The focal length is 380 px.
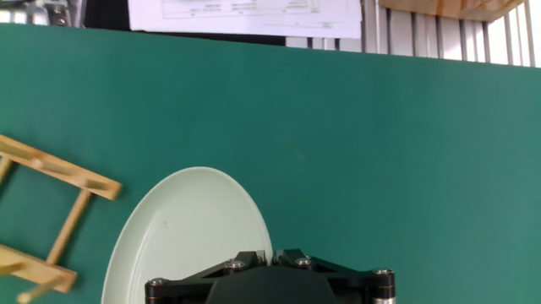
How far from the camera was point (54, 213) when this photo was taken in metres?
0.44

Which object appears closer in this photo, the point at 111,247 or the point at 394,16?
the point at 111,247

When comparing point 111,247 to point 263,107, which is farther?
point 263,107

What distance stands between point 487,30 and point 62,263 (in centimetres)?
66.0

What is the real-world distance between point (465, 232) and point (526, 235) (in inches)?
3.76

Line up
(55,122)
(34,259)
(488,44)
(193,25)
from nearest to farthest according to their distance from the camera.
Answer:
1. (34,259)
2. (55,122)
3. (193,25)
4. (488,44)

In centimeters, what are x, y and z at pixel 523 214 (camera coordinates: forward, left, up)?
(54.2, -35.4, -8.1)

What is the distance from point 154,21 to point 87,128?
0.16 m

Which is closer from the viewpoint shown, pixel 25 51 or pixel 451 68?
pixel 25 51

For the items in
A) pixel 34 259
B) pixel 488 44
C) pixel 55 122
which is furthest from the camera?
pixel 488 44

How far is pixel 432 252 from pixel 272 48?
1.136 ft

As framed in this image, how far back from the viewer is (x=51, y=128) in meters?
0.45

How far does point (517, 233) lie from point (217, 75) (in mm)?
468

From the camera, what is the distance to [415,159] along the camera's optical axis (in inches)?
20.73

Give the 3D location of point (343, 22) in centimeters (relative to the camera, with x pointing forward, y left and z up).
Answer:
(54.1, -9.9, 19.1)

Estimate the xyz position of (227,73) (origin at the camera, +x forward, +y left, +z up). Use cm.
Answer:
(49.9, 6.0, 11.1)

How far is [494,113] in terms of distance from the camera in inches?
21.89

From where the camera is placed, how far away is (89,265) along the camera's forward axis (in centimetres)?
43.9

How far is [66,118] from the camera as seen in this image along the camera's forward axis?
1.505 feet

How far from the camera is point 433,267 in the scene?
1.668 ft

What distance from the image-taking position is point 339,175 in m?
0.51

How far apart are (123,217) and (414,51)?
17.84 inches

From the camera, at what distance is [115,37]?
0.48m
